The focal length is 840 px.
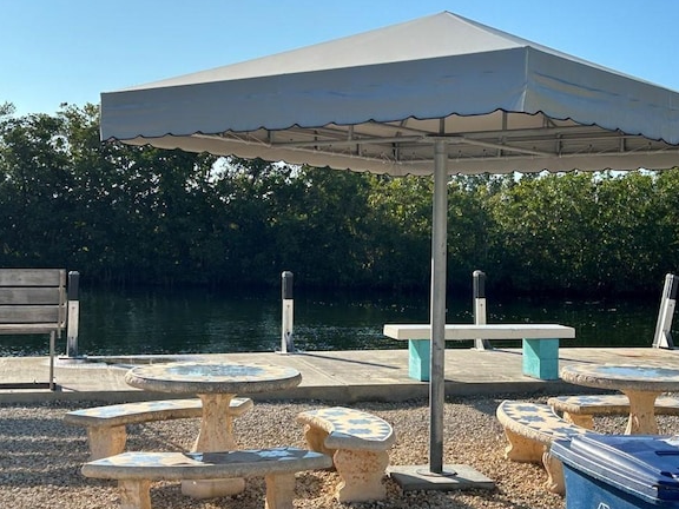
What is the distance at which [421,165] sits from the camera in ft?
20.8

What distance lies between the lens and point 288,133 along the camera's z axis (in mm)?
5355

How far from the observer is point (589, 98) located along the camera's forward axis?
343 centimetres

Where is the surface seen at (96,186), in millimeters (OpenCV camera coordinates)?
(-10824, -3015, 37398)

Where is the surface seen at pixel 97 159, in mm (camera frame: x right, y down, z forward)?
(-10636, -4168, 36923)

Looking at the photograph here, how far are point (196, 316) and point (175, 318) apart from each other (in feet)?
3.11

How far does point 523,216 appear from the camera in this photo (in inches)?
1412

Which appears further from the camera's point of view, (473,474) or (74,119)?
(74,119)

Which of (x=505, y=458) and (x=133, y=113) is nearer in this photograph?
(x=133, y=113)

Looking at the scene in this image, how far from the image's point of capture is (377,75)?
3484 mm

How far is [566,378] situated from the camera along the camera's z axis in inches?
185

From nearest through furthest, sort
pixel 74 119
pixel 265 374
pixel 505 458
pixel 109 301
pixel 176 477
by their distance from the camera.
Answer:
pixel 176 477 → pixel 265 374 → pixel 505 458 → pixel 109 301 → pixel 74 119

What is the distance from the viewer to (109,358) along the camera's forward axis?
8.66 metres

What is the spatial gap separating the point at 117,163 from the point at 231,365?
34296mm

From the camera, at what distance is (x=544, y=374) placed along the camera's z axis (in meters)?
7.70

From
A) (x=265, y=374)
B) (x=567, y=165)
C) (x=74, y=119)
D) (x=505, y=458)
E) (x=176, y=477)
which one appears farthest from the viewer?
(x=74, y=119)

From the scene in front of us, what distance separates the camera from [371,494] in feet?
13.8

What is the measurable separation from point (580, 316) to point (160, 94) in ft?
79.5

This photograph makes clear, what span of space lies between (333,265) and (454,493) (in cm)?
3313

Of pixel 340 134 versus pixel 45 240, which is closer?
pixel 340 134

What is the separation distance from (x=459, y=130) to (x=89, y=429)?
2.88 metres

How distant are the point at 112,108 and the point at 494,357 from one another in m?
6.37

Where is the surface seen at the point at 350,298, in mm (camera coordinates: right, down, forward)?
(444, 1748, 33127)
